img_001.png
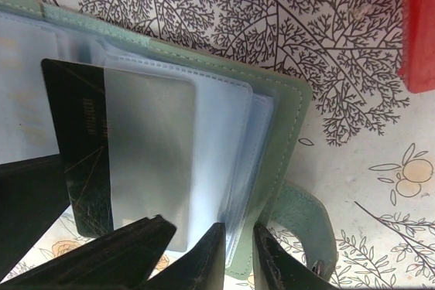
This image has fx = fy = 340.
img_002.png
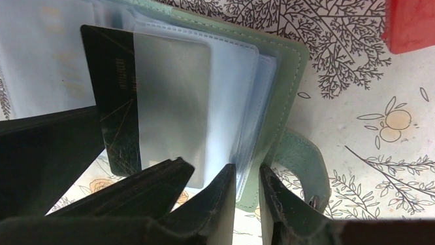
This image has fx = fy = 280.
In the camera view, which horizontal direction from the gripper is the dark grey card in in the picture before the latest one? Left.
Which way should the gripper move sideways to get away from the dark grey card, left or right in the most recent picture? Right.
